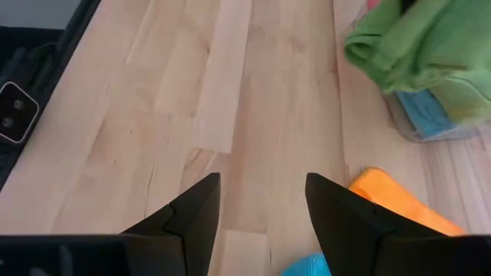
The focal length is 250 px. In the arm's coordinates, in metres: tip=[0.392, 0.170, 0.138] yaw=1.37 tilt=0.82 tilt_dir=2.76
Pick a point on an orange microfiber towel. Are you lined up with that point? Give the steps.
Orange microfiber towel: at (374, 186)
Spot straight below the gripper: (225, 223)
Error right in the picture ≈ 0.166 m
Error up in the picture ≈ 0.044 m
Picture right, in the arm's axes = (cos(yaw), sin(yaw)) = (cos(1.37), sin(1.37)) = (0.199, 0.980)
Picture up, in the arm's axes = (-sin(yaw), cos(yaw)) = (-0.980, 0.199)
Move = error right × picture right + error up × picture up = 0.166 × (0.199, 0.980) + 0.044 × (-0.980, 0.199) = (-0.010, 0.171) m
New position = tip + move = (0.392, 0.170) + (-0.010, 0.171) = (0.382, 0.341) m
Length of the move = √((-0.010)² + 0.171²) = 0.171 m
Lined up (within 0.02 m)? 0.171 ≥ 0.02, so no
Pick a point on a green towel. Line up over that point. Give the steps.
Green towel: at (406, 38)
Spot straight below the gripper: (225, 223)
Error right in the picture ≈ 0.145 m
Error up in the picture ≈ 0.151 m
Picture right, in the arm's axes = (cos(yaw), sin(yaw)) = (cos(1.37), sin(1.37)) = (0.199, 0.980)
Picture up, in the arm's axes = (-sin(yaw), cos(yaw)) = (-0.980, 0.199)
Move = error right × picture right + error up × picture up = 0.145 × (0.199, 0.980) + 0.151 × (-0.980, 0.199) = (-0.119, 0.172) m
New position = tip + move = (0.392, 0.170) + (-0.119, 0.172) = (0.273, 0.342) m
Length of the move = √((-0.119)² + 0.172²) = 0.209 m
Lined up to begin with (within 0.02 m)? 0.209 ≥ 0.02, so no
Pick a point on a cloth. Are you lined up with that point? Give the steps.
Cloth: at (425, 111)
Spot straight below the gripper: (225, 223)
Error right in the picture ≈ 0.248 m
Error up in the picture ≈ 0.141 m
Picture right, in the arm's axes = (cos(yaw), sin(yaw)) = (cos(1.37), sin(1.37)) = (0.199, 0.980)
Picture up, in the arm's axes = (-sin(yaw), cos(yaw)) = (-0.980, 0.199)
Move = error right × picture right + error up × picture up = 0.248 × (0.199, 0.980) + 0.141 × (-0.980, 0.199) = (-0.089, 0.271) m
New position = tip + move = (0.392, 0.170) + (-0.089, 0.271) = (0.303, 0.441) m
Length of the move = √((-0.089)² + 0.271²) = 0.285 m
Lined up (within 0.02 m)? 0.285 ≥ 0.02, so no
